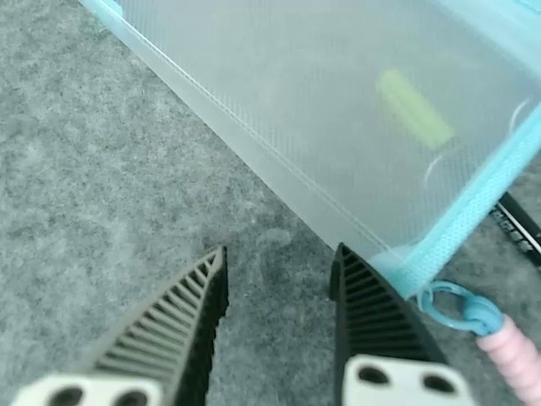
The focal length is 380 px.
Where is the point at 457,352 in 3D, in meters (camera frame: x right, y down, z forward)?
(0.070, 0.055, 0.141)

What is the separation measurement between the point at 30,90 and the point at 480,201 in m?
0.199

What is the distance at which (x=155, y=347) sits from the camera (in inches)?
3.39

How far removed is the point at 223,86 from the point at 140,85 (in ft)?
0.128

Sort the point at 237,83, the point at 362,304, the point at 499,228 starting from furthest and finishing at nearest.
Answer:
the point at 237,83 → the point at 499,228 → the point at 362,304

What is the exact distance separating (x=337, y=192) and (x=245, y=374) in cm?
8.0

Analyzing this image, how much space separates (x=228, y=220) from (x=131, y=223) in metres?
0.041

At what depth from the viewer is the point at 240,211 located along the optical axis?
16.0cm

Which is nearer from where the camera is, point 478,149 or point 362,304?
point 362,304

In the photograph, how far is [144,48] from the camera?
0.185 metres

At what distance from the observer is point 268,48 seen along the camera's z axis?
18.2cm

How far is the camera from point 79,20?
0.191 metres

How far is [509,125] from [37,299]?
0.685ft

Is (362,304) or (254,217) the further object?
(254,217)

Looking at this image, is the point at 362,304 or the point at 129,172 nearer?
the point at 362,304

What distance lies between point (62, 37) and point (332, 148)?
143 millimetres

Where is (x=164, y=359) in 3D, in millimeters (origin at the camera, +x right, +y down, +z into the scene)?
(-23, 34, 83)

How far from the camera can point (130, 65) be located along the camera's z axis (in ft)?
0.599

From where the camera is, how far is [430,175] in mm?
161

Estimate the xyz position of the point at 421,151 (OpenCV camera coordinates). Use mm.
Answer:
(65, -22, 164)

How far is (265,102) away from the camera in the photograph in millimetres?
174

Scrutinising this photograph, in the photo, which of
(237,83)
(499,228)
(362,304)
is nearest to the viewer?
(362,304)

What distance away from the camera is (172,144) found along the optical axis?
6.71 inches
